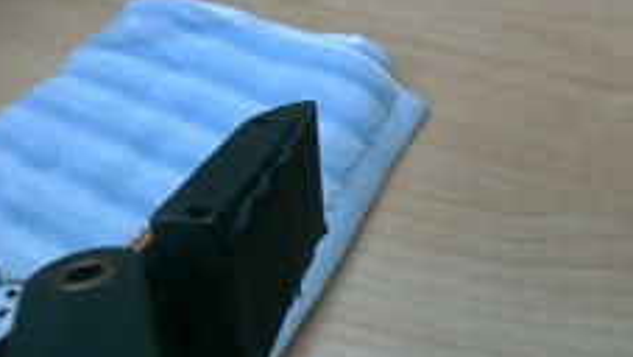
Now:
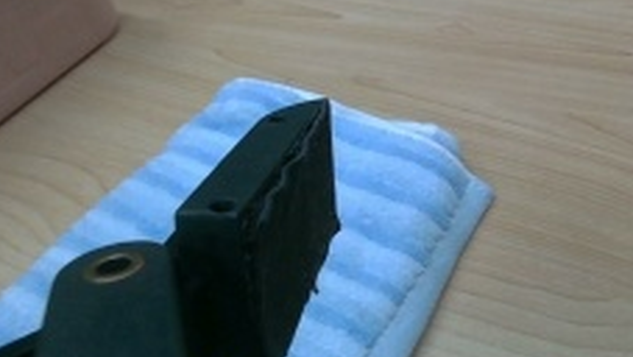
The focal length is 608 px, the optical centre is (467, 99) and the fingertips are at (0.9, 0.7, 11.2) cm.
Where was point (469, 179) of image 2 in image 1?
[399, 93]
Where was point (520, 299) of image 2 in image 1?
[453, 218]
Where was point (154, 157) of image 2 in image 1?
[43, 82]
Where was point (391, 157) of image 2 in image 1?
[311, 71]
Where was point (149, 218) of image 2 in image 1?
[32, 147]
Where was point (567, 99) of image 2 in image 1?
[512, 8]
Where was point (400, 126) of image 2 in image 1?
[321, 38]
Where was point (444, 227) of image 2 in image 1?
[368, 143]
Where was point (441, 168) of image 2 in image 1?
[367, 80]
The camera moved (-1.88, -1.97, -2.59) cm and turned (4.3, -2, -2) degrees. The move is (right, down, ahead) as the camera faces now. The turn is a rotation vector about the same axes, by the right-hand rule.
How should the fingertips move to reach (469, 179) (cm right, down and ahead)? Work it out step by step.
Same point in image 1: (399, 93)
Lens distortion: small
With the camera's turn undone = (399, 93) rotated by (-4.3, 2, 2) degrees = (420, 137)
Parallax in x = 420 - 469 = -49 px
Pixels from centre = 420 - 467 = -47 px
Depth = (focal length × move right - pixels from centre × move ahead) / parallax = (608 × (-1.88) - (-47) × (-2.59)) / (-49) = (-1143.04 - 121.73) / (-49) = -1264.77 / (-49) = 25.8 cm
Right of the camera = (x - centre x) × depth / focal length = (469 - 467) × 25.8 / 608 = 0.1 cm
Down from the camera = (y - centre y) × depth / focal length = (179 - 99) × 25.8 / 608 = 3.4 cm
From the fingertips = (right, down, depth) - fingertips = (0.1, 3.4, 25.8) - (0.9, 0.7, 11.2) = (-0.8, 2.7, 14.6) cm
Between the fingers? no
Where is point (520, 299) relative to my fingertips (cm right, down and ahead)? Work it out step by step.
Same point in image 1: (453, 218)
Lens distortion: small
With the camera's turn undone = (453, 218) rotated by (-4.3, 2, 2) degrees = (469, 266)
Parallax in x = 469 - 520 = -51 px
Pixels from centre = 469 - 467 = 2 px
Depth = (focal length × move right - pixels from centre × move ahead) / parallax = (608 × (-1.88) - 2 × (-2.59)) / (-51) = (-1143.04 - (-5.18)) / (-51) = -1137.86 / (-51) = 22.3 cm
Right of the camera = (x - centre x) × depth / focal length = (520 - 467) × 22.3 / 608 = 1.9 cm
Down from the camera = (y - centre y) × depth / focal length = (299 - 99) × 22.3 / 608 = 7.3 cm
From the fingertips = (right, down, depth) - fingertips = (1.9, 7.3, 22.3) - (0.9, 0.7, 11.2) = (1.0, 6.6, 11.1) cm
Between the fingers? no
